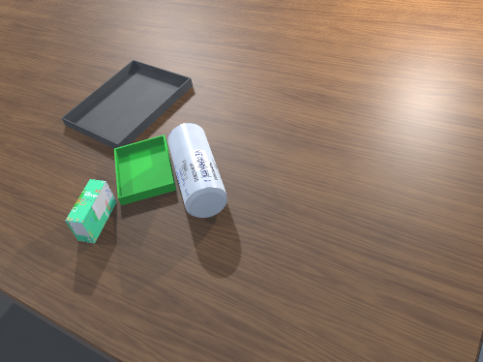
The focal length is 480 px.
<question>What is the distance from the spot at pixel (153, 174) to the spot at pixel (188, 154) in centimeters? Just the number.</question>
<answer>8.3</answer>
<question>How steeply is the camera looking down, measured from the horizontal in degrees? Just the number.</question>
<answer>48</answer>
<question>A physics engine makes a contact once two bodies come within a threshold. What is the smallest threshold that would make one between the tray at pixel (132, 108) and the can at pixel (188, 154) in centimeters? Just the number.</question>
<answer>8.0</answer>
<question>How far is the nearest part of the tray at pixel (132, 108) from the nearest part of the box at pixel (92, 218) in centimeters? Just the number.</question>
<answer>9.3</answer>
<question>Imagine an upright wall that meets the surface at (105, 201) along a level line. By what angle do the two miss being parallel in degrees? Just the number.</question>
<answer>0</answer>
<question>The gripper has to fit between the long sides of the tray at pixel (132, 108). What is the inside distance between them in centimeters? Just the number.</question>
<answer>13.5</answer>
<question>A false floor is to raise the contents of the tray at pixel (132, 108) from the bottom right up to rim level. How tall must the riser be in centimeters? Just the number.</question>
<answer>1.5</answer>
